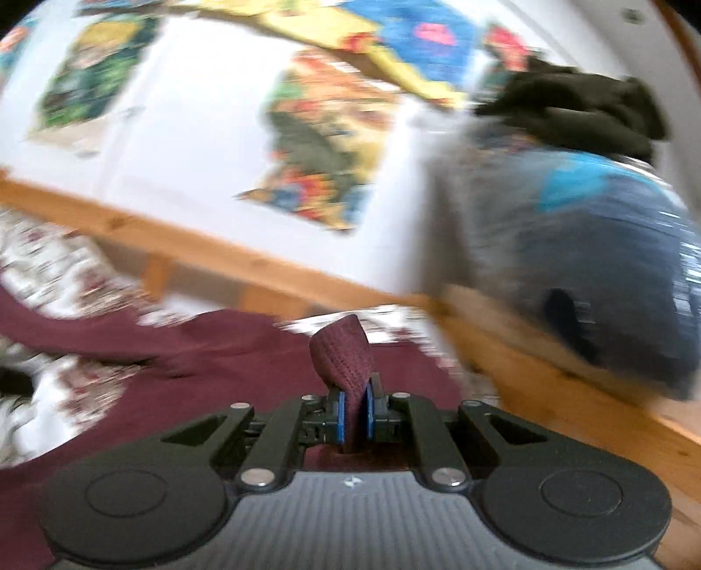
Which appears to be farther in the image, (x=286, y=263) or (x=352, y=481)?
(x=286, y=263)

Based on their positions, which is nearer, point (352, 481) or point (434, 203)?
point (352, 481)

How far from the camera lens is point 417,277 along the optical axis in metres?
0.71

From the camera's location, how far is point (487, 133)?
0.51 m

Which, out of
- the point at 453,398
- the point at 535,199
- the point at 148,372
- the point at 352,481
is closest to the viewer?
the point at 352,481

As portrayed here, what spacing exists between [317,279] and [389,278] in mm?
180

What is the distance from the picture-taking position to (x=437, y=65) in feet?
2.02

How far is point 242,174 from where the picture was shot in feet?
1.93

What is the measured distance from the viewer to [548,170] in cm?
36.2

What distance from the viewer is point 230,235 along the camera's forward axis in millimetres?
602

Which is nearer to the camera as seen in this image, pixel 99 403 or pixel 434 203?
pixel 99 403

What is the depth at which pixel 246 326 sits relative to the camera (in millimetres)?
450

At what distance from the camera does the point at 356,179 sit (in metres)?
0.64

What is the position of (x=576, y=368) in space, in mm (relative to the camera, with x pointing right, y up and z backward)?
(273, -85, -324)

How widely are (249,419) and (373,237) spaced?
618mm

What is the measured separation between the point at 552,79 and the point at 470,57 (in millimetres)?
358

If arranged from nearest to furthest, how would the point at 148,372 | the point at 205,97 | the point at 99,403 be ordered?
the point at 99,403
the point at 148,372
the point at 205,97

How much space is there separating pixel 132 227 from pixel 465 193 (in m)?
0.61

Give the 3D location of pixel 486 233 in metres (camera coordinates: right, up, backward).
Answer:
(0.201, 0.101, -0.458)

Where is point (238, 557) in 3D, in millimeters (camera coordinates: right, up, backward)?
(-17, -37, -34)

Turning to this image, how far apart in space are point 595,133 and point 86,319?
32.19 inches

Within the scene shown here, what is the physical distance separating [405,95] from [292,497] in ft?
2.54

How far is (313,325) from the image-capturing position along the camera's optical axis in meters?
0.52
